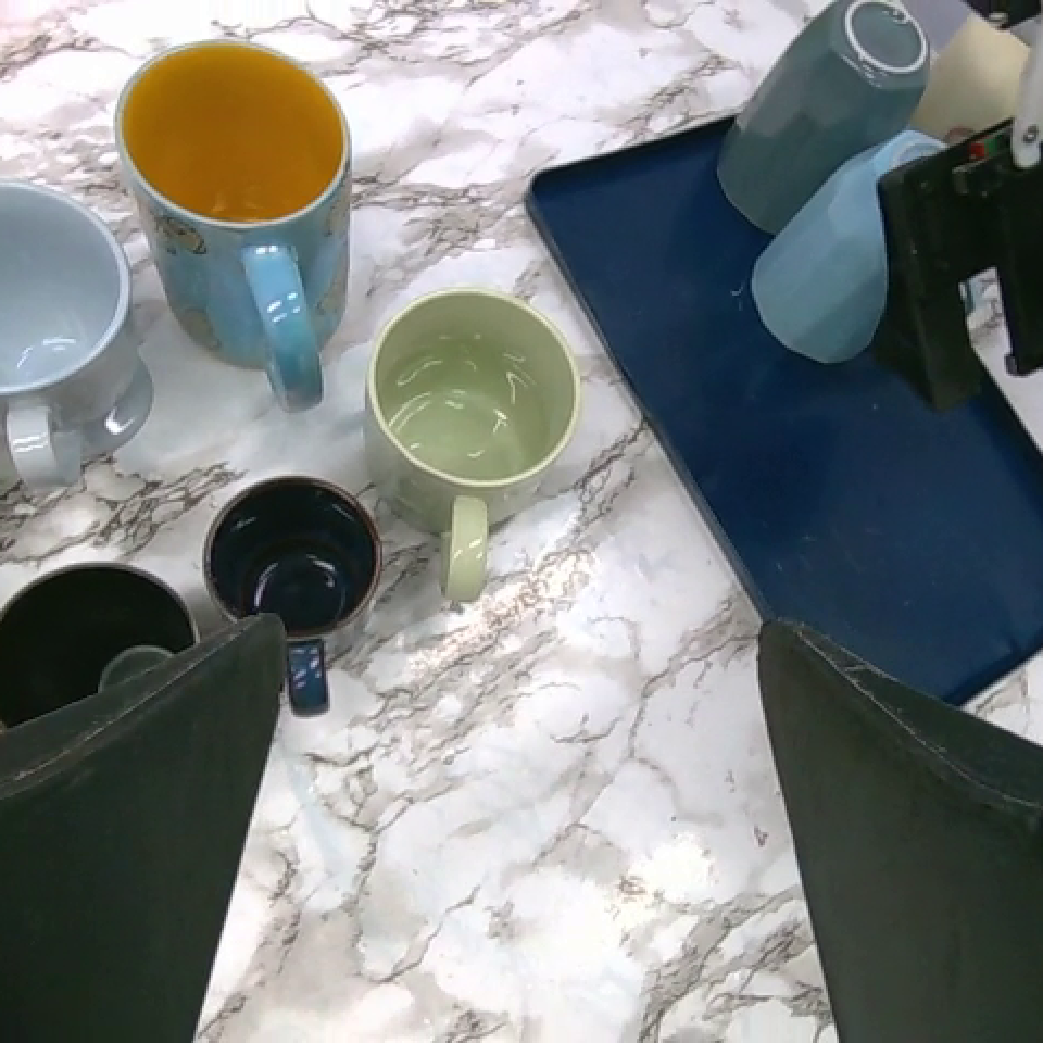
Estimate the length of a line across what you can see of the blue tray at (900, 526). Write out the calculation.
Actual span: about 36.5 cm
Opposite edges: (650, 143), (994, 679)
Span in pixels = sqrt((994 - 650)^2 + (679 - 143)^2) = 637 px
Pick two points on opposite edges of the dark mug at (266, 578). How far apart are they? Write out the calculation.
Actual span: about 6.2 cm
Opposite edges: (205, 553), (364, 620)
Span in pixels = sqrt((364 - 205)^2 + (620 - 553)^2) = 173 px
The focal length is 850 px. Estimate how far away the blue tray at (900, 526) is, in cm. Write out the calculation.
Depth = focal length * actual span / span in pixels = 850 * 36.5 / 637 = 48.7 cm
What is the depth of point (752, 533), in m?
0.451
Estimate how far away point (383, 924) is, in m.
0.358
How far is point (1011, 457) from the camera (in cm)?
50.8
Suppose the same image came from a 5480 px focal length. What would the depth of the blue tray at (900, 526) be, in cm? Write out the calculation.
Depth = focal length * actual span / span in pixels = 5480 * 36.5 / 637 = 314.0 cm
